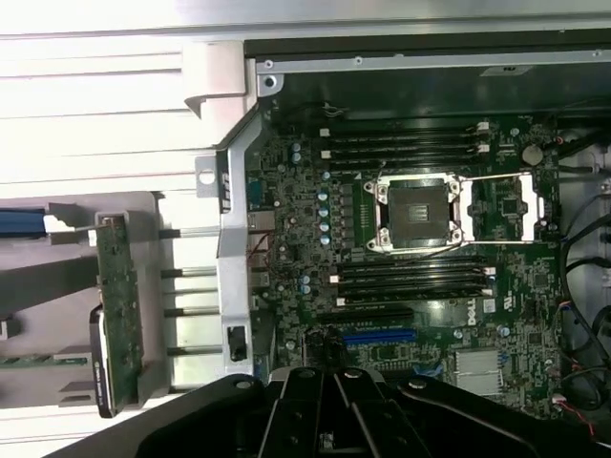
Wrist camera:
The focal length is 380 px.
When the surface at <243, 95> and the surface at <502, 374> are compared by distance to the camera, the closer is the surface at <243, 95>.
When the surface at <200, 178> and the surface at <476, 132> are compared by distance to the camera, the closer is the surface at <200, 178>.
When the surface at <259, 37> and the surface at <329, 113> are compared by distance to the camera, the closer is the surface at <329, 113>.
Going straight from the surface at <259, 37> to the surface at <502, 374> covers 0.41 m.
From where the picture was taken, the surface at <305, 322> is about 0.36 m away.
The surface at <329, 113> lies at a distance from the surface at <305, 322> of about 0.19 m.
